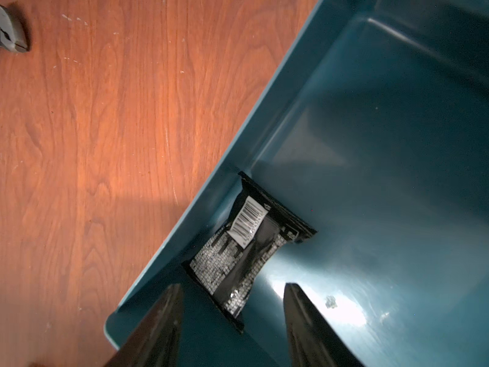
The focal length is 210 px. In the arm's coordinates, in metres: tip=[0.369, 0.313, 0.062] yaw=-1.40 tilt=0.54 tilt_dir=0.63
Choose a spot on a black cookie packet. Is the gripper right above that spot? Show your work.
Black cookie packet: pixel (261, 224)
Spot straight below the gripper: (248, 277)
Gap right in the image ≈ 0.007 m
Gap up in the image ≈ 0.028 m
Image right, in the arm's axes = (cos(yaw), sin(yaw)) = (cos(-1.40), sin(-1.40)) = (0.170, -0.985)
Image up, in the arm's axes = (-sin(yaw), cos(yaw)) = (0.985, 0.170)
Move = gap right × image right + gap up × image up = 0.007 × (0.170, -0.985) + 0.028 × (0.985, 0.170) = (0.029, -0.002) m
New position = tip + move = (0.369, 0.313) + (0.029, -0.002) = (0.398, 0.311) m
Distance to move = √(0.029² + (-0.002)²) = 0.029 m
Lined up (within 0.02 m)? 0.029 ≥ 0.02, so no
